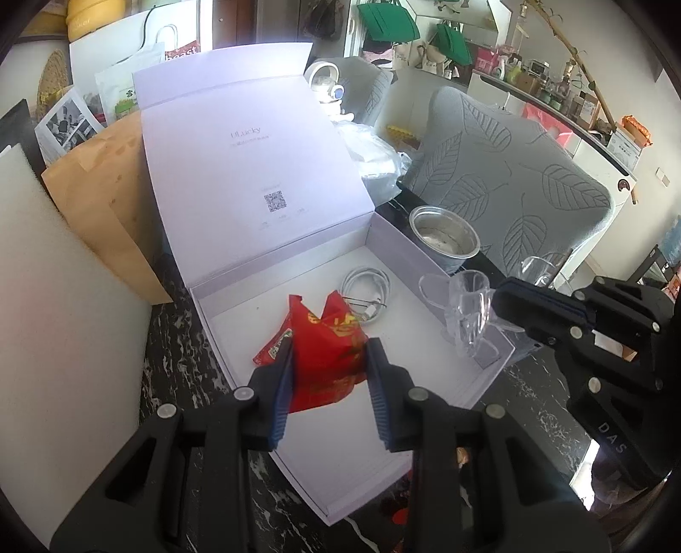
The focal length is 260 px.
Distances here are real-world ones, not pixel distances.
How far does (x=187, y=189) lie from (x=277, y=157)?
0.10m

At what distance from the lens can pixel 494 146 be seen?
1.357 feet

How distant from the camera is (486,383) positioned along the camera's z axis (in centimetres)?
18.4

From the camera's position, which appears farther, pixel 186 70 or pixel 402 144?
pixel 402 144

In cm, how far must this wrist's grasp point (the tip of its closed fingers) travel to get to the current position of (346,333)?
2.0

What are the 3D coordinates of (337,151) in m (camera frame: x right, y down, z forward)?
(0.007, -0.148, 0.291)

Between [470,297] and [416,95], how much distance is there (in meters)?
2.46

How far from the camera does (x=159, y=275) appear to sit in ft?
0.93

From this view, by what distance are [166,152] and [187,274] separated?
0.13 metres

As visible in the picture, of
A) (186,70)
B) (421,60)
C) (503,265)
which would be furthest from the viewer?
(421,60)

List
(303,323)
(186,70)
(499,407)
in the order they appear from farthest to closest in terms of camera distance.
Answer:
(186,70) > (303,323) > (499,407)

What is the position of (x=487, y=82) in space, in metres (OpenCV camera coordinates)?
(0.962, -1.178, 1.063)

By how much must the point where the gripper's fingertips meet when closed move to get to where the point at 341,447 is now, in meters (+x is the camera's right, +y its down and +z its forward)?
(0.009, 0.117, 0.061)

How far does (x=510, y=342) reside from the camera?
204 millimetres

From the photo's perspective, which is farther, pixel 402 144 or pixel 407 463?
pixel 402 144

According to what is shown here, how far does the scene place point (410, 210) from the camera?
41.7 centimetres

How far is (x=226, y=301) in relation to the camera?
0.832 ft

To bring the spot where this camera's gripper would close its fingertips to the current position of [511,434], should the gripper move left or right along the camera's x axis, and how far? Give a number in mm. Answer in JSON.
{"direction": "right", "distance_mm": 52}

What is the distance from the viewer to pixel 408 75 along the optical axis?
1705 mm

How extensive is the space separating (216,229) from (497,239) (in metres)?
0.49

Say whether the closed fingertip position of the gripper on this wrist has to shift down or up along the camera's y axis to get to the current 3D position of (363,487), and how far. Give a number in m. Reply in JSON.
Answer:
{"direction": "down", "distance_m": 0.141}

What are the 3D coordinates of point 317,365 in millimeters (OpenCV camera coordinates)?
(-6, 37, 102)

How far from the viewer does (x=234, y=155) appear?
240mm

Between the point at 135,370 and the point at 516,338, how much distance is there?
1.244 ft

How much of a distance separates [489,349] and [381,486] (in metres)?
0.17

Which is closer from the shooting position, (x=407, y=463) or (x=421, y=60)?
(x=407, y=463)

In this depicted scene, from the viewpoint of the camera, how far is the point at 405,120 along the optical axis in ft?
6.87
